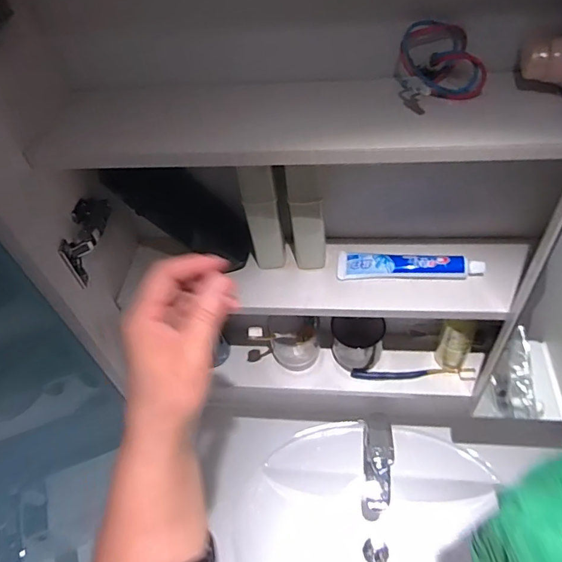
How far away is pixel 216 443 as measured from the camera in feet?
3.380

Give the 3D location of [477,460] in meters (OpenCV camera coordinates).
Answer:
(0.419, 0.378, 1.022)

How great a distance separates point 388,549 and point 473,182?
2.896 feet

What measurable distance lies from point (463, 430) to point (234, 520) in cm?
51.9

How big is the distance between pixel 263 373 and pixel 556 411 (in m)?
0.722

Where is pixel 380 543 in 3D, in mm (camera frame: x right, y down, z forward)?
(222, 581, 1083)

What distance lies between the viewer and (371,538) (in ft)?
3.567

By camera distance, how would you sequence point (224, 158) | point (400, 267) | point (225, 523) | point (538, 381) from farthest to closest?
1. point (538, 381)
2. point (225, 523)
3. point (400, 267)
4. point (224, 158)

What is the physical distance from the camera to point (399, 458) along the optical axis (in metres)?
1.088

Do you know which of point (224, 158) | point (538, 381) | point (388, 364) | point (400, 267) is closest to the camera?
point (224, 158)

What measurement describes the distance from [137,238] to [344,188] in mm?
305

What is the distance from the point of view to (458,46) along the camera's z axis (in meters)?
0.426

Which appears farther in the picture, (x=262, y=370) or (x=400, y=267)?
(x=262, y=370)

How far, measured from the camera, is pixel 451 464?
1.050 m

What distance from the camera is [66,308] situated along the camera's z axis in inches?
18.87

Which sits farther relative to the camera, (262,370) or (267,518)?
(267,518)

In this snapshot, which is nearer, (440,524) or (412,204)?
(412,204)

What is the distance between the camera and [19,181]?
414mm

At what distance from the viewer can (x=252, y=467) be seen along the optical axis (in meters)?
1.056

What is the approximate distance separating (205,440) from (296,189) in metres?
0.693

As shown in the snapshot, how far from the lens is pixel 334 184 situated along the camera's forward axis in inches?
24.51

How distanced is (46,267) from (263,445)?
75.5 centimetres

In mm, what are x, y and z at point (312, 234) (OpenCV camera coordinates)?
(39, -58, 568)
